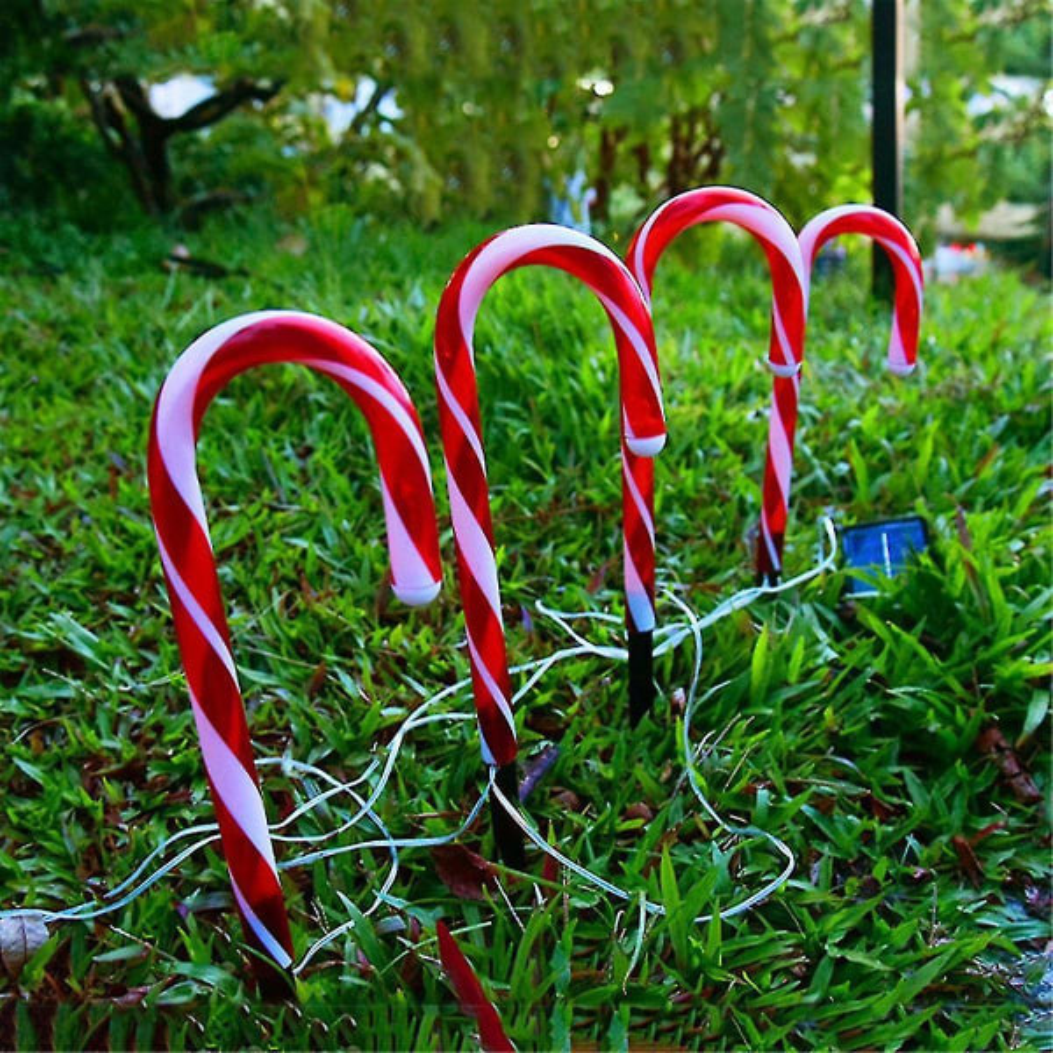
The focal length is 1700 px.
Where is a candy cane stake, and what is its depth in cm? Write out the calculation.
Position in the image: (206, 585)
Opposite edges: (258, 974), (295, 316)
Apparent size = √((295 − 258)² + (974 − 316)²) = 659 px
Real size ≈ 38.0 cm
Distance = focal length × real size / apparent size = 1700 × 38.0 / 659 = 98.0 cm
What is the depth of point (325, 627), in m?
1.35
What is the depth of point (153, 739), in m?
1.25
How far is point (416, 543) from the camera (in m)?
0.99
